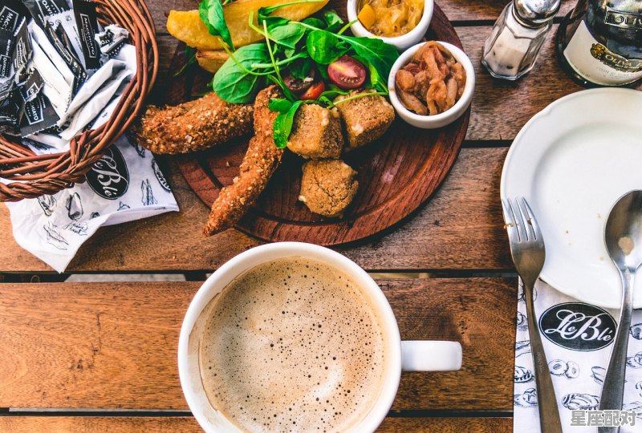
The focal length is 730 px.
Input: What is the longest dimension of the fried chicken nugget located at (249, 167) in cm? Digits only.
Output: 11.3
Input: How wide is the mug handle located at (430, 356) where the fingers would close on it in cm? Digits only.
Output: 2.0
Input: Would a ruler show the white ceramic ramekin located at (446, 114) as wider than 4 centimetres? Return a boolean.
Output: True
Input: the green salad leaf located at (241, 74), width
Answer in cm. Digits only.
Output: 3.1
